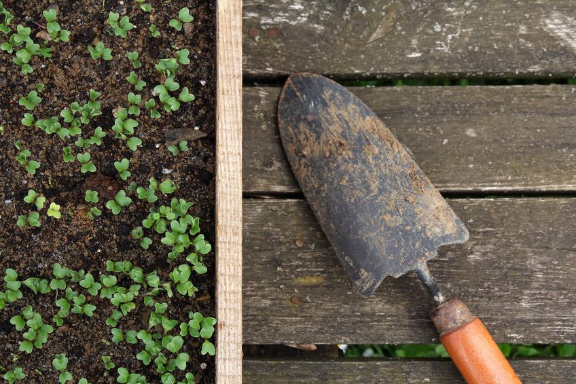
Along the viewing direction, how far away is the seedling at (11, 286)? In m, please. 0.505
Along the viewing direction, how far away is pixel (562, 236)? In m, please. 0.588
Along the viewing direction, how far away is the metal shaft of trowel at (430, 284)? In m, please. 0.557
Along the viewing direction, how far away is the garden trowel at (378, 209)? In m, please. 0.554
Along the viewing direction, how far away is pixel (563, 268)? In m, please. 0.588
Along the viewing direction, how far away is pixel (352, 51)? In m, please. 0.588
